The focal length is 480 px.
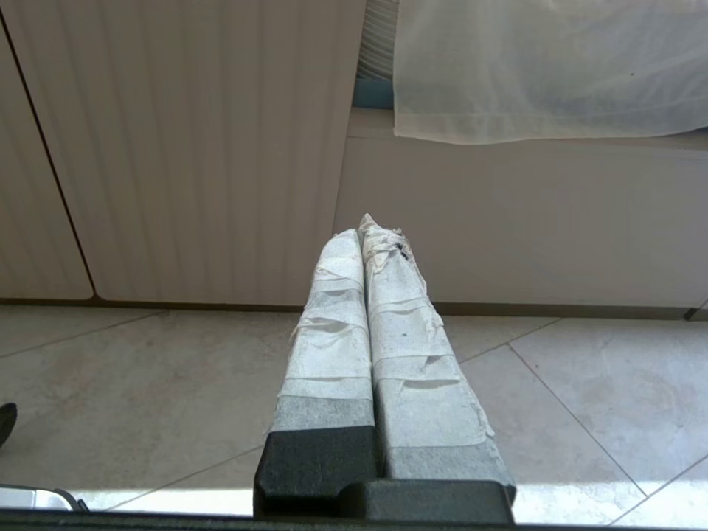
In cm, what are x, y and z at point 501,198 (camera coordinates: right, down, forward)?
(24.1, -11.0, 79.5)

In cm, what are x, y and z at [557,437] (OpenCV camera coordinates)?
(35.4, 30.1, 84.6)

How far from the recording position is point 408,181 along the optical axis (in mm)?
751

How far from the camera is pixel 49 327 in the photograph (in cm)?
84.7

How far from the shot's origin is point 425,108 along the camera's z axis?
0.701 meters

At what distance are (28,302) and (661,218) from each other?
118.6 cm

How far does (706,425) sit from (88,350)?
1147mm

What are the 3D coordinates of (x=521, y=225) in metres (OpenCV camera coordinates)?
(0.289, -0.070, 0.842)

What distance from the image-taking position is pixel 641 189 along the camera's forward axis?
0.812 m

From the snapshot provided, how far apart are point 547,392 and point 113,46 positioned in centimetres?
89.7

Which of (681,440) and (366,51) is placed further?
(681,440)

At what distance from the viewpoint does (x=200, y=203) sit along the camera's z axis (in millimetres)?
723

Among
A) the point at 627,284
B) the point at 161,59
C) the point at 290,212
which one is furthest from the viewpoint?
the point at 627,284

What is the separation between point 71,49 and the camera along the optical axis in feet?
1.787

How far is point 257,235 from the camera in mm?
781

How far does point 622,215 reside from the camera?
85.1cm

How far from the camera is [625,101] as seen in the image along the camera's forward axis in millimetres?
749

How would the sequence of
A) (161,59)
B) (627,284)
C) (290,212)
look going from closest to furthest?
(161,59) → (290,212) → (627,284)

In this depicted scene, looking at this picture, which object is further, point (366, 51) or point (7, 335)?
point (7, 335)

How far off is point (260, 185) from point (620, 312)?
82.6cm

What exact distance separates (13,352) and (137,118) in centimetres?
51.1

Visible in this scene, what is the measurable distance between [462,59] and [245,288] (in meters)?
0.528

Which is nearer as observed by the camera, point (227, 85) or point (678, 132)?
point (227, 85)
